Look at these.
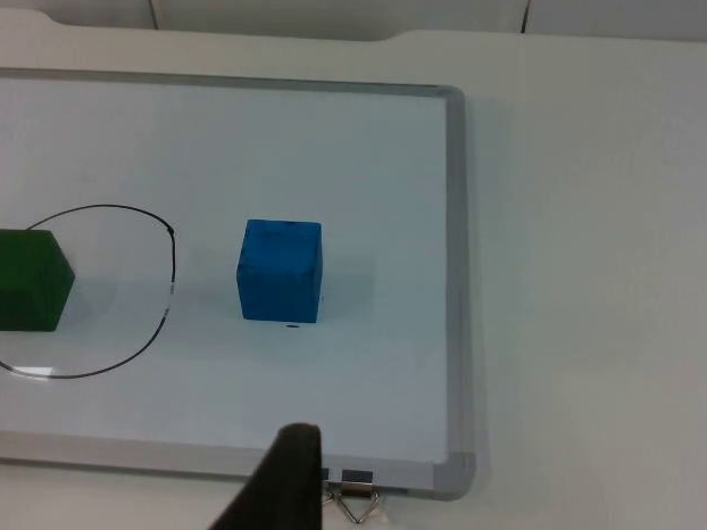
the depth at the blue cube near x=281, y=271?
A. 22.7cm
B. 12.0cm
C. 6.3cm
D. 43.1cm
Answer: D. 43.1cm
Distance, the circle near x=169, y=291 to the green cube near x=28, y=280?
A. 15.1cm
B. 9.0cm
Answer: B. 9.0cm
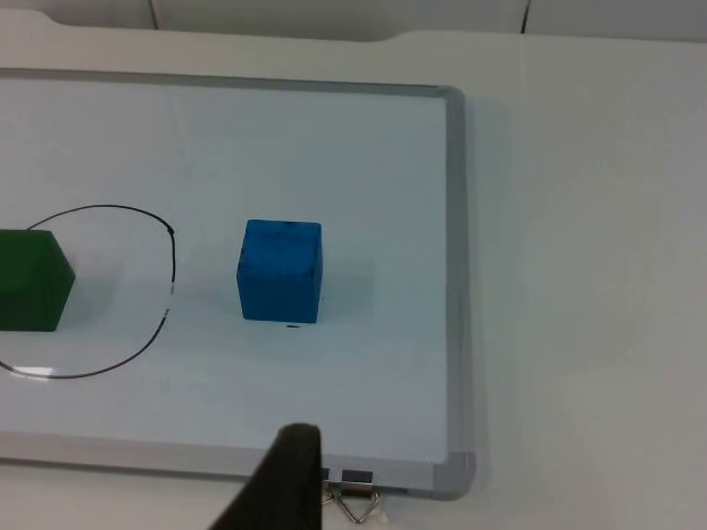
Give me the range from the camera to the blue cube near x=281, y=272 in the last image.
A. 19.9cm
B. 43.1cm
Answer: B. 43.1cm
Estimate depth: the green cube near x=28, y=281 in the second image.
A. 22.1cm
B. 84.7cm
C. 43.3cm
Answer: C. 43.3cm
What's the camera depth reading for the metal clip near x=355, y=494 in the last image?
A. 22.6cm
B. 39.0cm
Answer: B. 39.0cm
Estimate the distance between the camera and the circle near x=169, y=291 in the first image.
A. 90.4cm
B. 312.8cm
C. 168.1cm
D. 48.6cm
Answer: D. 48.6cm
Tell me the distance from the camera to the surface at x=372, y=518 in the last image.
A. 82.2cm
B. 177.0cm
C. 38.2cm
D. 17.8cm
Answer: C. 38.2cm
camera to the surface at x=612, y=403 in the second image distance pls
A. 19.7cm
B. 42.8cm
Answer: B. 42.8cm
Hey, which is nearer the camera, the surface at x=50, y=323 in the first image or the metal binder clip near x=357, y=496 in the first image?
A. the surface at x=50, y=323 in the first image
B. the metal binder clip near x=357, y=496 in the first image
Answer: B. the metal binder clip near x=357, y=496 in the first image
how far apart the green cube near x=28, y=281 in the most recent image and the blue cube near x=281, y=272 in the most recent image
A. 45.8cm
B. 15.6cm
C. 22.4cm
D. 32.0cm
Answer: B. 15.6cm
